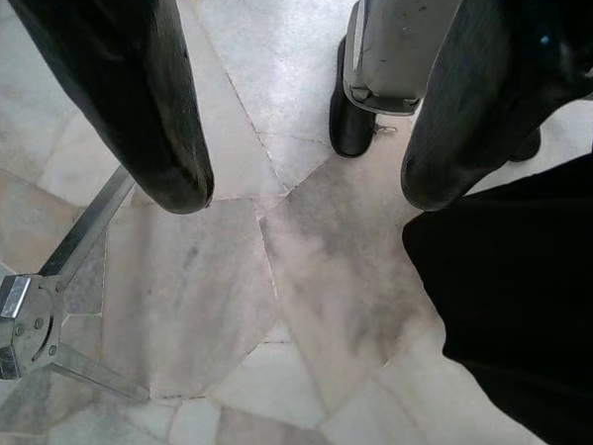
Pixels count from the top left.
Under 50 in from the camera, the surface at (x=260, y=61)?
Yes.
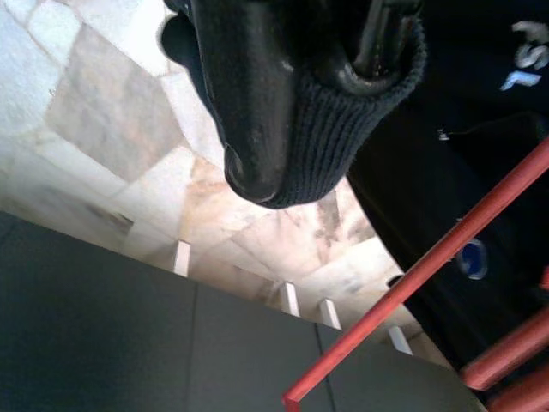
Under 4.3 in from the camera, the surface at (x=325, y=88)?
Yes.
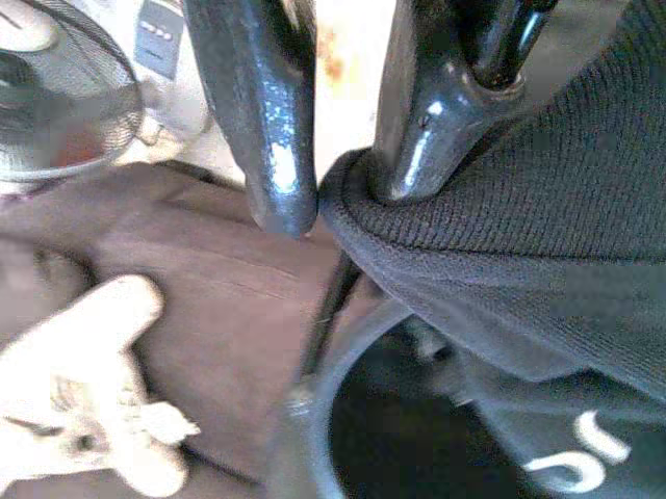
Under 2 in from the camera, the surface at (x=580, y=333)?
No.
